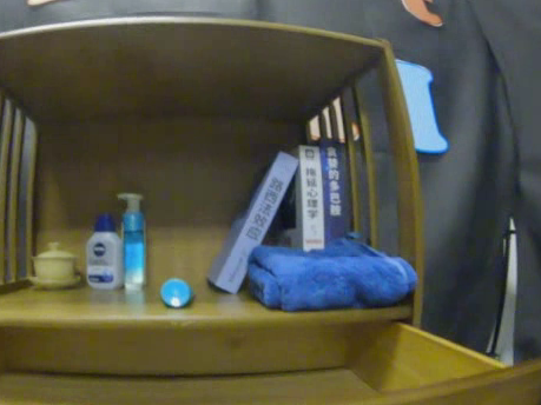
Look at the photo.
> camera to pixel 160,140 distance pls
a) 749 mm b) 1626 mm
a) 749 mm
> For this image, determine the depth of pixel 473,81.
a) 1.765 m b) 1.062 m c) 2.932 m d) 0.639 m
b) 1.062 m
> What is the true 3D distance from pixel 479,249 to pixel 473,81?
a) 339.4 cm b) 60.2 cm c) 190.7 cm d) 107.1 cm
b) 60.2 cm
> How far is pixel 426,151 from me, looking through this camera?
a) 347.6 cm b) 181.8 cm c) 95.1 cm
c) 95.1 cm
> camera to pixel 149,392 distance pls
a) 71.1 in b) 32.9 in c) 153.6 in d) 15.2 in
d) 15.2 in
